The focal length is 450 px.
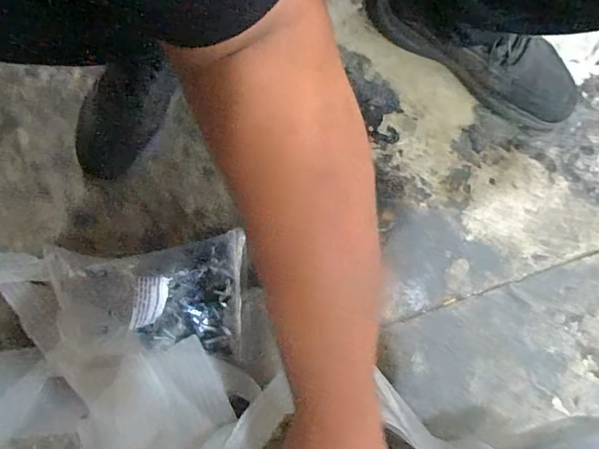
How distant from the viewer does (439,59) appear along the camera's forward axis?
62.3 cm

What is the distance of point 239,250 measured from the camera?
1.818 ft

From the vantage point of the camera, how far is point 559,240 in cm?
58.4

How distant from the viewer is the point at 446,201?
58.7 centimetres

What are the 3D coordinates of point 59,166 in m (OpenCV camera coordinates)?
(-0.319, -0.077, 0.580)

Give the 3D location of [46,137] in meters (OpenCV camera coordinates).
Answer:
(-0.343, -0.118, 0.589)

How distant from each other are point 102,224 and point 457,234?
17.62 inches

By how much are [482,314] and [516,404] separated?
4.13 inches

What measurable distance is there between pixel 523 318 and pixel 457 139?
9.43 inches

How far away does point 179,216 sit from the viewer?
0.573 metres

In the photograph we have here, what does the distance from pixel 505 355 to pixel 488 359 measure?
0.067 ft

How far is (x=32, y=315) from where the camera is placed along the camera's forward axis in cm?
52.0

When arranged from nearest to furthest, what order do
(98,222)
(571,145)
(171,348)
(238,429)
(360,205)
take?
(360,205), (238,429), (171,348), (98,222), (571,145)

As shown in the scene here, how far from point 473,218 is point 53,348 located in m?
0.529

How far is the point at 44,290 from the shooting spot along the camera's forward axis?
53.2cm

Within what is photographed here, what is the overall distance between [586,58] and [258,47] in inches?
23.44

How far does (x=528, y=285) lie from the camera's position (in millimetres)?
560

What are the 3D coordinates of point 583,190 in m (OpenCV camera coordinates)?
(0.362, -0.044, 0.601)

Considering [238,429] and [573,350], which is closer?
[238,429]

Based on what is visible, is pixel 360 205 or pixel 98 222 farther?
pixel 98 222

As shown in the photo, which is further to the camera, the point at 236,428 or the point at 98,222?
the point at 98,222

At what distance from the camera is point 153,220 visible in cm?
57.1

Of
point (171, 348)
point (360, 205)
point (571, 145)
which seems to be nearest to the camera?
point (360, 205)
